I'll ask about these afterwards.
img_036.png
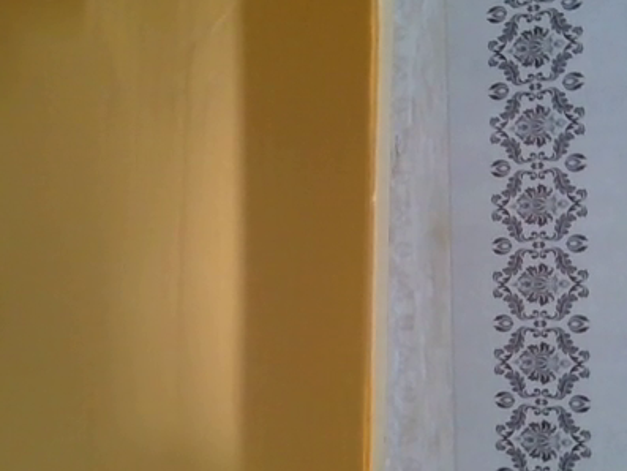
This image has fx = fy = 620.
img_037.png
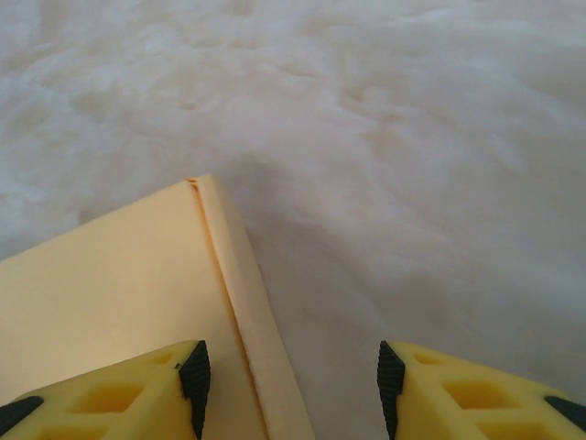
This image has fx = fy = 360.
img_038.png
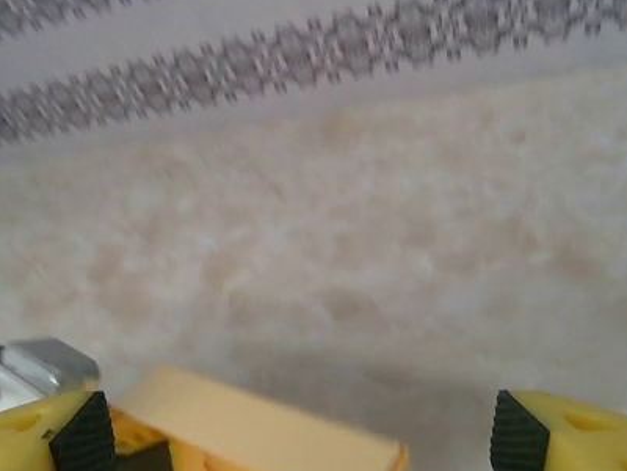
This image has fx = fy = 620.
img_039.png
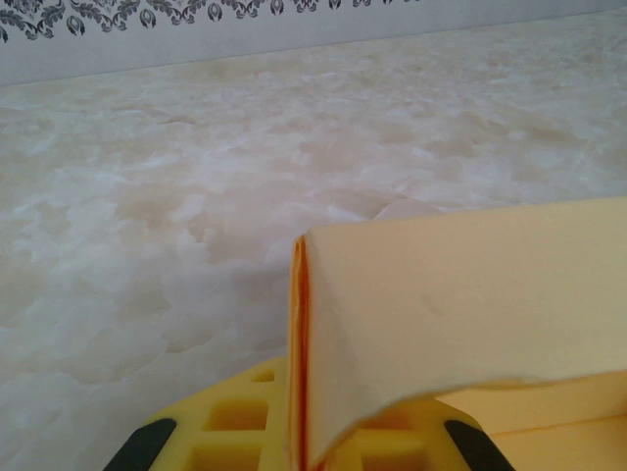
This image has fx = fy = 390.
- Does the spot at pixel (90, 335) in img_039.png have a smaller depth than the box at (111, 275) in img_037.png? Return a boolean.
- False
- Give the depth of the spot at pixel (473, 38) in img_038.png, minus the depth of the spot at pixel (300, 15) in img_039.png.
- 0.168m.
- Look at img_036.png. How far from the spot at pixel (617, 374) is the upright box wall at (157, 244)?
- 0.387m.
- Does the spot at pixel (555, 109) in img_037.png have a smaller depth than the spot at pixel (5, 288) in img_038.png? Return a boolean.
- True
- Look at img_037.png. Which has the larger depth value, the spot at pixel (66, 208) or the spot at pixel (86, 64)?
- The spot at pixel (86, 64).
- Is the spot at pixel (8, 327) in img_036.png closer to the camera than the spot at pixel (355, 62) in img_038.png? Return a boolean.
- True
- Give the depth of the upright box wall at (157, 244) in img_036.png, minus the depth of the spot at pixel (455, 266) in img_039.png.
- 0.082m.
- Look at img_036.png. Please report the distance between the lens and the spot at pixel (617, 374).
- 0.427m.
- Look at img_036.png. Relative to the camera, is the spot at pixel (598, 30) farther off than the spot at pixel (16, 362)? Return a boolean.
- True
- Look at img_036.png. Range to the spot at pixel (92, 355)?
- 0.157m.
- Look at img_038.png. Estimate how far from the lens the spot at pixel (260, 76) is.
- 0.626m.
